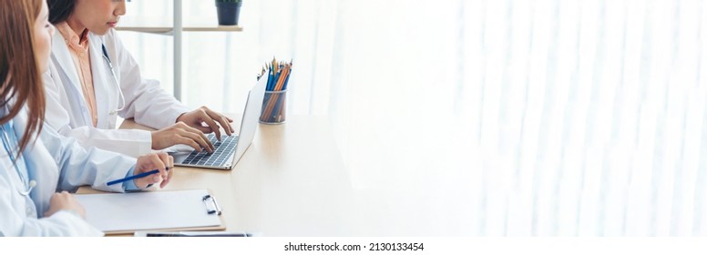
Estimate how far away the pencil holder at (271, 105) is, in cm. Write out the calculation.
Edges: (273, 90), (273, 123)
Real size ≈ 9.1 cm
Size in pixels = 123 - 90 = 33 px
Focal length ≈ 1420 px
Distance = focal length · real size / size in pixels = 1420 · 9.1 / 33 = 391.6 cm
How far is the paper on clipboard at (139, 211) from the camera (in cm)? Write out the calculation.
Edges: (86, 214), (220, 209)
Real size ≈ 29.5 cm
Size in pixels = √((220 - 86)² + (214 - 209)²) = 134 px
Distance = focal length · real size / size in pixels = 1420 · 29.5 / 134 = 312.6 cm
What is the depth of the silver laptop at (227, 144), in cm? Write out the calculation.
Edges: (175, 162), (265, 85)
Real size ≈ 29.7 cm
Size in pixels = √((265 - 175)² + (162 - 85)²) = 118 px
Distance = focal length · real size / size in pixels = 1420 · 29.7 / 118 = 357.4 cm
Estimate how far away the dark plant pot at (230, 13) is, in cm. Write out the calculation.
Edges: (215, 4), (242, 4)
Real size ≈ 8.7 cm
Size in pixels = 242 - 215 = 27 px
Distance = focal length · real size / size in pixels = 1420 · 8.7 / 27 = 457.6 cm
